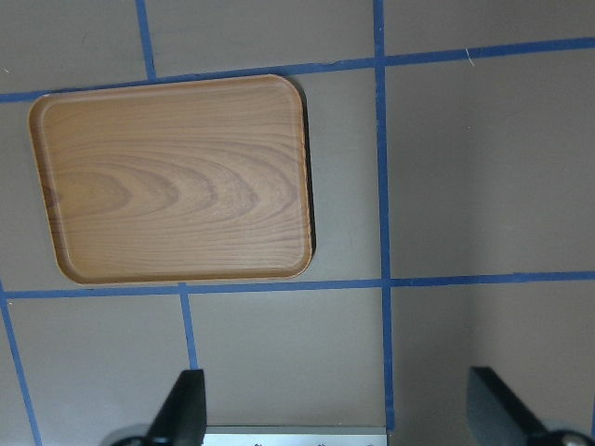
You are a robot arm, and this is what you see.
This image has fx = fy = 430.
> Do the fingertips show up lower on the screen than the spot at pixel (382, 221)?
Yes
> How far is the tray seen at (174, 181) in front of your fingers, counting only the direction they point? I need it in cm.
Approximately 33.2 centimeters
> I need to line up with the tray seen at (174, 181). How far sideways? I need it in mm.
156 millimeters to the left
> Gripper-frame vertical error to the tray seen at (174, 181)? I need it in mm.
69 millimeters up
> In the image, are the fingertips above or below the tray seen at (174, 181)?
Below
